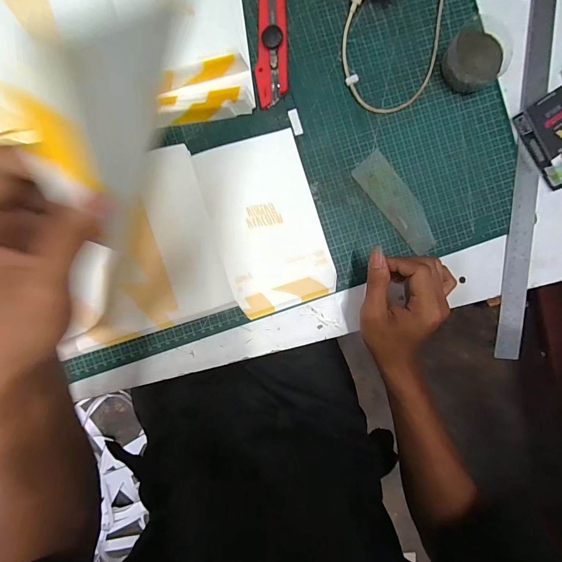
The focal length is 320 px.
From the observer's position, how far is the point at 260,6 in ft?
1.117

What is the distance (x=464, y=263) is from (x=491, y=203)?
75mm

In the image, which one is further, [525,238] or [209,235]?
[525,238]

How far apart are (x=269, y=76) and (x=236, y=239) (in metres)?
0.178

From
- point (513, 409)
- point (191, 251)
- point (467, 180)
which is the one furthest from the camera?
point (513, 409)

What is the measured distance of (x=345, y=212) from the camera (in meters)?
0.359

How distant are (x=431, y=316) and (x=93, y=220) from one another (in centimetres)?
27.6

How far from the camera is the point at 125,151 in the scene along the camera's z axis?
0.202 meters

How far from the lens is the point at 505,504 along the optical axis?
114.1 centimetres

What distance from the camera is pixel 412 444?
0.358 meters

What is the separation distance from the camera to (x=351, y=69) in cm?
35.5

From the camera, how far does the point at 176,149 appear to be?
0.334 metres

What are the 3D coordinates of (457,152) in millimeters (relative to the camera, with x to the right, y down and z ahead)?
(203, -149, 368)

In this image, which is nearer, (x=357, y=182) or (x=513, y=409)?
(x=357, y=182)

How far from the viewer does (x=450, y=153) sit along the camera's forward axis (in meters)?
0.368

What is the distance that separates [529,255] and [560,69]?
0.224 m

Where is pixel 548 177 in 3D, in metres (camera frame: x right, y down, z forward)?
(0.311, -0.120, 0.370)

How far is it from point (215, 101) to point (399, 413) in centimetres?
38.9

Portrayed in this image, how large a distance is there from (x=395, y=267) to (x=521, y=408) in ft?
3.625

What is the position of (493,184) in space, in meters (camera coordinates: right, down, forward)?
(0.247, -0.112, 0.372)

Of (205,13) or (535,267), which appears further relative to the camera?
(535,267)

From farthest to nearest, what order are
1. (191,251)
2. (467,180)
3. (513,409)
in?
(513,409) → (467,180) → (191,251)

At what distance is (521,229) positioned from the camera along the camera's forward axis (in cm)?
37.5
